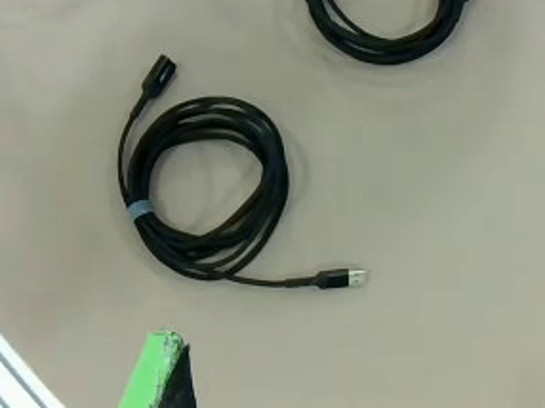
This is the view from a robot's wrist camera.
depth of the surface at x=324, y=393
47.9 centimeters
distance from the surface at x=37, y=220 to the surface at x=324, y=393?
25.5 centimeters
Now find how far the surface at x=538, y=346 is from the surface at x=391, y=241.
13.6 centimeters
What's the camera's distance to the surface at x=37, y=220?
52.6 centimeters
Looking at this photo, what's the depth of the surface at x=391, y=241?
51.2 centimeters
